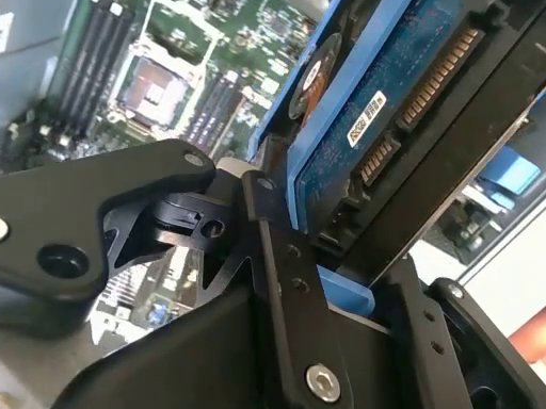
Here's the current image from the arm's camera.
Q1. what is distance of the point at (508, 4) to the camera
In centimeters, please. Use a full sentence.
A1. The point at (508, 4) sits 8 centimeters from the camera.

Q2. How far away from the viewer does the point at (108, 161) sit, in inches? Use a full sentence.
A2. The point at (108, 161) is at a depth of 4 inches.

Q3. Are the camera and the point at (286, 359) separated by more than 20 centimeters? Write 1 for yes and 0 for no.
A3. 0

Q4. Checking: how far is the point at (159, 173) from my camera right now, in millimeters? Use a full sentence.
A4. The point at (159, 173) appears at a camera distance of 92 millimeters.

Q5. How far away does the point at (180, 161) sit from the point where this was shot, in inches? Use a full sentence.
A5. From the viewpoint of this photo, the point at (180, 161) is 4 inches away.

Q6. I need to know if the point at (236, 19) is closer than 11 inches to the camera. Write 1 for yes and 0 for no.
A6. 0

